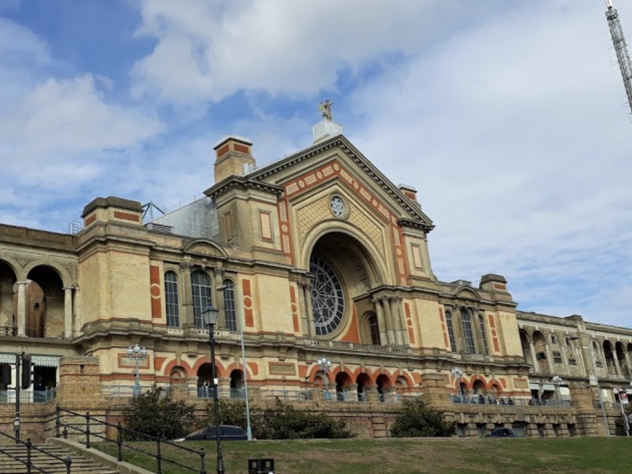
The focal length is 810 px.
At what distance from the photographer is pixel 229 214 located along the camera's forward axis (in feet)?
181

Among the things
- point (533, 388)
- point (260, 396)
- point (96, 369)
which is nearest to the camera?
point (96, 369)

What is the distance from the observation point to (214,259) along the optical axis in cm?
5172

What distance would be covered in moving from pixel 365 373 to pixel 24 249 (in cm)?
2446

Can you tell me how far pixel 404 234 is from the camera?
65562 mm

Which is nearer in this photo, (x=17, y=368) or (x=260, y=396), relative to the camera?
(x=17, y=368)

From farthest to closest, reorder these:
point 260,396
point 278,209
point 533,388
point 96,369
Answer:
1. point 533,388
2. point 278,209
3. point 260,396
4. point 96,369

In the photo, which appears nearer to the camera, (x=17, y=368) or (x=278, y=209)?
(x=17, y=368)

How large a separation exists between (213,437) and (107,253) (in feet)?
60.4

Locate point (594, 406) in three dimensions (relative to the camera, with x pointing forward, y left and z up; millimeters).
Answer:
(66500, -22827, -13874)

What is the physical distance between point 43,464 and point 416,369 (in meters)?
40.4

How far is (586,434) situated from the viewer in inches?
2343

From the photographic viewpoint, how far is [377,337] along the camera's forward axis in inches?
2485

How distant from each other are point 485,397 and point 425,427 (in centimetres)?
1354

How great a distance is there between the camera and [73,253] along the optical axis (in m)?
48.8

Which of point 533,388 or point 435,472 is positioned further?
point 533,388

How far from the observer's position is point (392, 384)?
58.6 metres

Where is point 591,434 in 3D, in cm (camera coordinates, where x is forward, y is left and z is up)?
(5994, -2039, -1459)

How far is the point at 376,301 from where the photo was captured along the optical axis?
62344mm

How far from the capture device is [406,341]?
200ft

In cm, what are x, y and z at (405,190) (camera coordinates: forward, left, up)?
(6900, -763, 397)

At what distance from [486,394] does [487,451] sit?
105 ft

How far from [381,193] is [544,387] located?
27.6 metres
